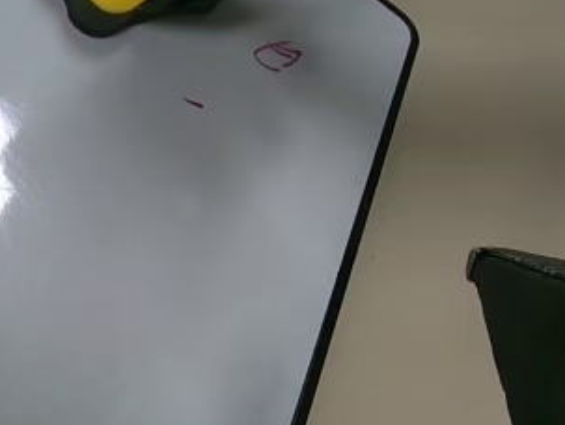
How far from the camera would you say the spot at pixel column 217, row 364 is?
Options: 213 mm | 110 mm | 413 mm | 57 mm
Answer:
213 mm
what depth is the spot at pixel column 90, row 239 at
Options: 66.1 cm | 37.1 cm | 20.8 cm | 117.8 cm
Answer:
20.8 cm
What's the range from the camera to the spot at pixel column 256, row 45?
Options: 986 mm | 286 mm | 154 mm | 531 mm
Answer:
286 mm
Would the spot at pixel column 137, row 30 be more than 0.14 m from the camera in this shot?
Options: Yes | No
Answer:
Yes
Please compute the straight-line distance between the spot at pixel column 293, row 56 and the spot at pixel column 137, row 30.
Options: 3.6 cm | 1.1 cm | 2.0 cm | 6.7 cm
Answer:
6.7 cm
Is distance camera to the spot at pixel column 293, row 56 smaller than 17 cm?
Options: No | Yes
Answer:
No
